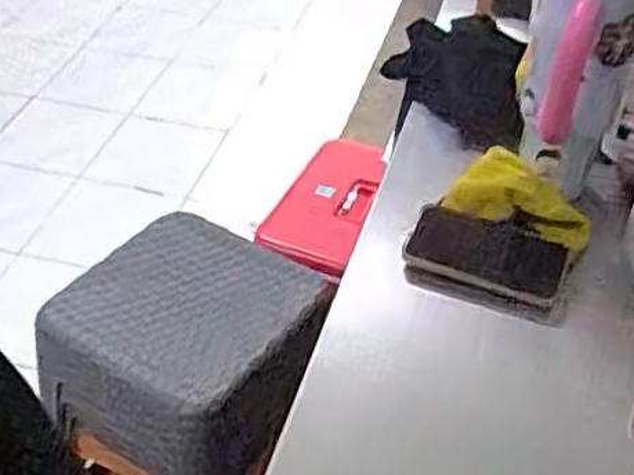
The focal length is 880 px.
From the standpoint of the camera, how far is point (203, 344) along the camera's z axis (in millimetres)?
1068

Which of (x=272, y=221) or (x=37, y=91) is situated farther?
(x=37, y=91)

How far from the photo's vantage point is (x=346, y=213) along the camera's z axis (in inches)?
65.31

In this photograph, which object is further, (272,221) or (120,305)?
(272,221)

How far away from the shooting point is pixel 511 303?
0.815m

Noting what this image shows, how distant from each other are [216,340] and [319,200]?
0.679 metres

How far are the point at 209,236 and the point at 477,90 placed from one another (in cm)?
40.3

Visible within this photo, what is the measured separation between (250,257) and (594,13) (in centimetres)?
57.3

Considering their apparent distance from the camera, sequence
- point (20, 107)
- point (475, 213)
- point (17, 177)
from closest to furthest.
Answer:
point (475, 213)
point (17, 177)
point (20, 107)

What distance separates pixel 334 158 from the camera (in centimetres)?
176.9

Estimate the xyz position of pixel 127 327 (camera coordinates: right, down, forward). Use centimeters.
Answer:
(-23.1, 11.0, 107.5)

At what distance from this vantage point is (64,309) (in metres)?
1.076

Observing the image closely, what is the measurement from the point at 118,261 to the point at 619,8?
2.280ft

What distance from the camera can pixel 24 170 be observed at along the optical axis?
2488mm

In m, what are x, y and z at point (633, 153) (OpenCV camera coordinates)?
(0.323, -0.085, 0.892)

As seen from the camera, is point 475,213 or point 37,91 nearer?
point 475,213

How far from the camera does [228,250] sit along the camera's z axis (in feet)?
3.841

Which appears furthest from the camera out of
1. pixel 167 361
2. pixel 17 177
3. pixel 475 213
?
pixel 17 177

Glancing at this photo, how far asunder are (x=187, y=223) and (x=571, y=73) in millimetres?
588

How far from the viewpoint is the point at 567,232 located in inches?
34.02

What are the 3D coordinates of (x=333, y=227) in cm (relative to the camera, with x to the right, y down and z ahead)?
(3.1, -1.9, 165.3)

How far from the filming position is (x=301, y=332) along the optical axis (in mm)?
1067
